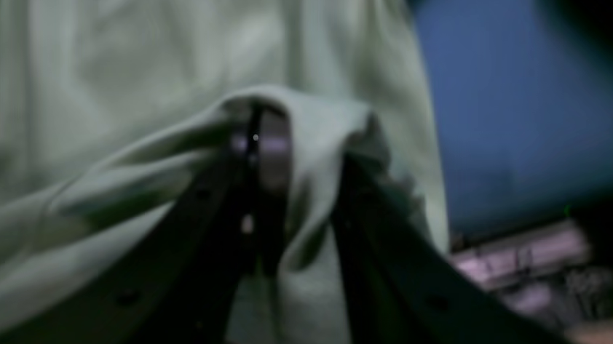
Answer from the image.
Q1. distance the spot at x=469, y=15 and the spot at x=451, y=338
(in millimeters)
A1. About 171 millimeters

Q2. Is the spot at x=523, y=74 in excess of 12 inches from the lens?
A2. Nope

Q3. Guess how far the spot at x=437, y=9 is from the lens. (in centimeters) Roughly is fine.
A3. About 19 centimeters

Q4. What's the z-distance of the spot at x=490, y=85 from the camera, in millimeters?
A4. About 178 millimeters

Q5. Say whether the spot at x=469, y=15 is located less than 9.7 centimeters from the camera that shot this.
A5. Nope

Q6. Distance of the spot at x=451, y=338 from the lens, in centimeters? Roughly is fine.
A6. About 5 centimeters

